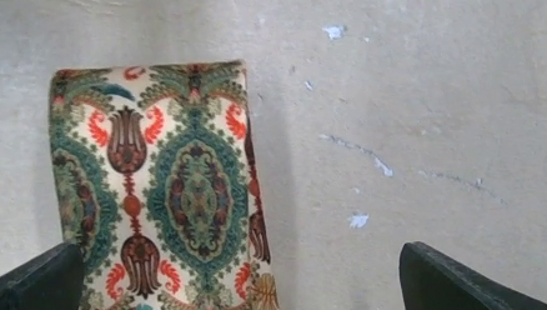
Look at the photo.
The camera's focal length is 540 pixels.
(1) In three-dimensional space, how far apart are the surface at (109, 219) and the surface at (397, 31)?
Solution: 128 mm.
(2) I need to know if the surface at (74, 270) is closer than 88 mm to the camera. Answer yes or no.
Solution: No.
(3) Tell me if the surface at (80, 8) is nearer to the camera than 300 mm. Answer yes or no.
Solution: Yes.
